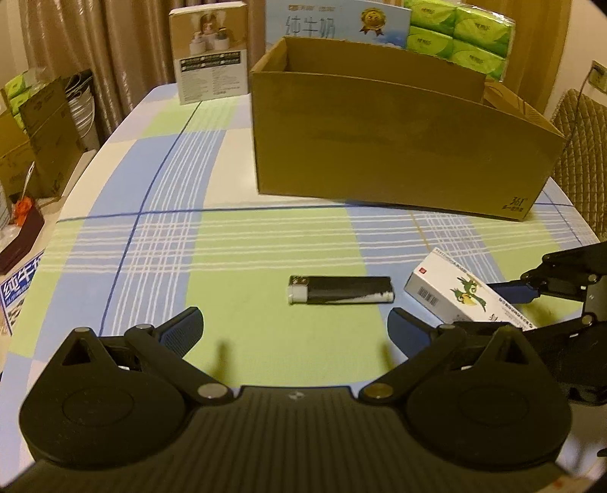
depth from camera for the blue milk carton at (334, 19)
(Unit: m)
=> 0.394
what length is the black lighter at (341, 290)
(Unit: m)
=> 0.080
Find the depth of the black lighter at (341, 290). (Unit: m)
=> 0.206
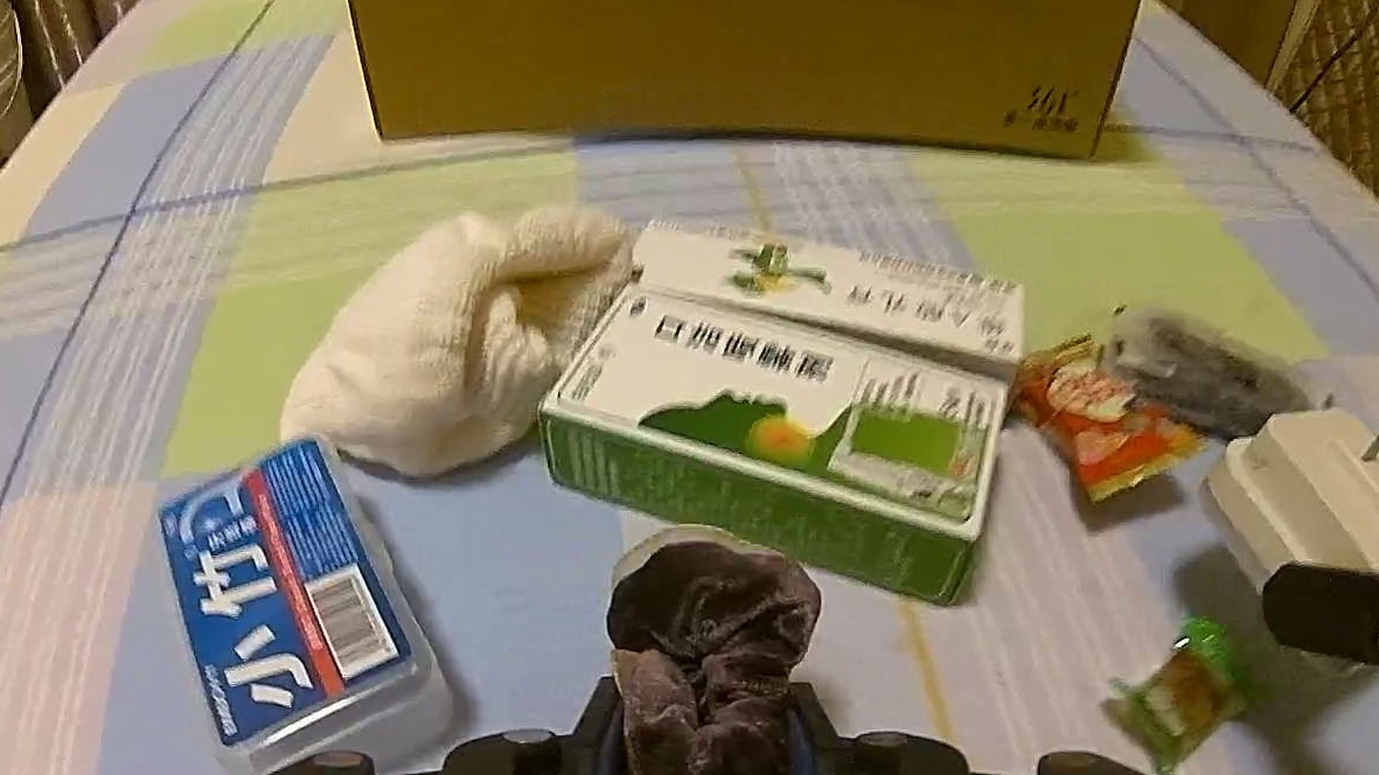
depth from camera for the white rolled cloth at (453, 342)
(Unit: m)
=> 0.211
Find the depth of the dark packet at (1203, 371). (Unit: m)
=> 0.248
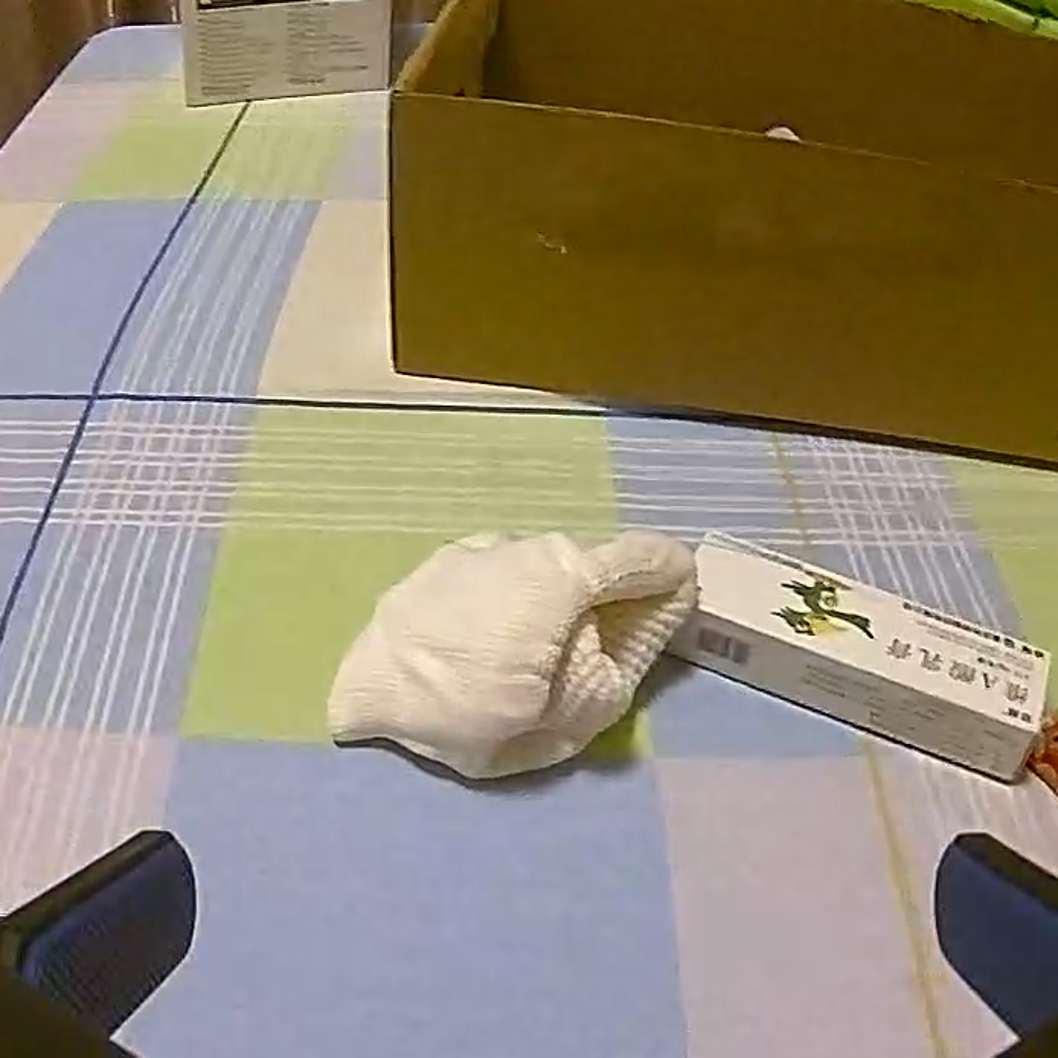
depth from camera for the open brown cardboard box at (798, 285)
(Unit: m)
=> 0.416
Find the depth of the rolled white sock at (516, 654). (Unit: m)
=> 0.307
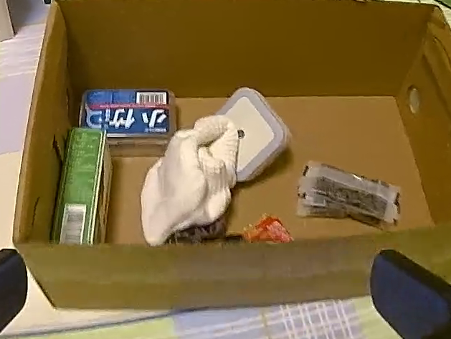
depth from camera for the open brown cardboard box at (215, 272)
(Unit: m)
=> 0.326
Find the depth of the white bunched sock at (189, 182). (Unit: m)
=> 0.392
